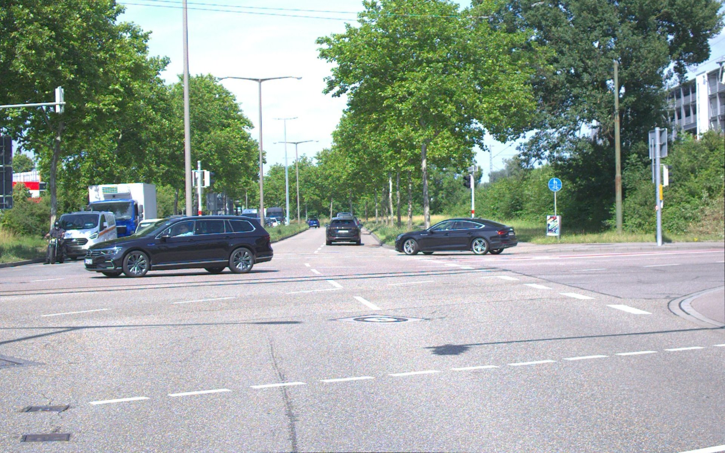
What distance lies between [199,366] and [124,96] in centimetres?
5005

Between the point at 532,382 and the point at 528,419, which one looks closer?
the point at 528,419

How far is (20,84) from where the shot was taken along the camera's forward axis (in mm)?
49246

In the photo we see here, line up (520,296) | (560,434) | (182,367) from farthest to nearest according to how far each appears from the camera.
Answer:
(520,296) → (182,367) → (560,434)

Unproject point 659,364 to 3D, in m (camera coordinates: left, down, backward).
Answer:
(-2.83, 1.34, -12.23)

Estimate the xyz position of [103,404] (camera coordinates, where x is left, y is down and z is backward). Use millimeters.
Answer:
(1955, 1378, -9856)

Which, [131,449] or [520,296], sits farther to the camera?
[520,296]

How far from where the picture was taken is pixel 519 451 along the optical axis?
797 cm

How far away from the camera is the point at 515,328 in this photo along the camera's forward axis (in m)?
15.7

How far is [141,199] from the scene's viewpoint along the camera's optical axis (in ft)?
200

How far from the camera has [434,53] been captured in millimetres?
56728

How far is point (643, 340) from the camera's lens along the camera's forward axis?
47.5 ft

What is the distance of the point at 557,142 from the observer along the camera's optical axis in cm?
6576

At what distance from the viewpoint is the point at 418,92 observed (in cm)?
5809

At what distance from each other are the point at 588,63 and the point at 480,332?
4929 cm

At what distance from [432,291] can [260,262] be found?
10.3 meters

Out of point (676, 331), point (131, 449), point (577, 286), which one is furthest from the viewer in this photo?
point (577, 286)

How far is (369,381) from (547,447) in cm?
317

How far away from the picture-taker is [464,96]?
55.4 m

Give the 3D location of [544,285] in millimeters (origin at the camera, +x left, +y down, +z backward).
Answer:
(-3501, 1204, -24611)

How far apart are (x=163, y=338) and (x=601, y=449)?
7.63 metres

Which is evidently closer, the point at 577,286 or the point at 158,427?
the point at 158,427

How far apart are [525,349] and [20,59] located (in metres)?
41.8
